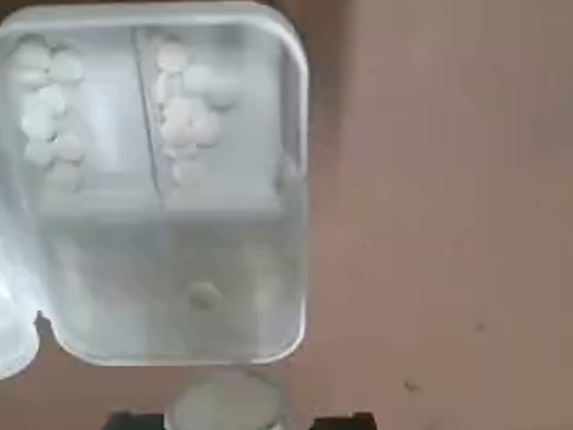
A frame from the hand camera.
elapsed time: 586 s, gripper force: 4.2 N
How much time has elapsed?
586 s
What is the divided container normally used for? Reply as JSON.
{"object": "divided container", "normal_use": "storing and sorting small items such as pills"}
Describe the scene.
A whitish plastic container with compartments sits on a brownish-pink surface, seen from above. Its two upper compartments hold clusters of small white pill-like pieces, while the larger lower section has a single small piece in it. Part of a round pale object and some dark parts show at the bottom edge.
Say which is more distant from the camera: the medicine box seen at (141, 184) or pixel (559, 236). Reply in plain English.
Pixel (559, 236) is further away.
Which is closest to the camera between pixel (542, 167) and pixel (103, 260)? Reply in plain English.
That's pixel (103, 260).
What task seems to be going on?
Small white pill-like pieces seem to be being sorted in a divided container.
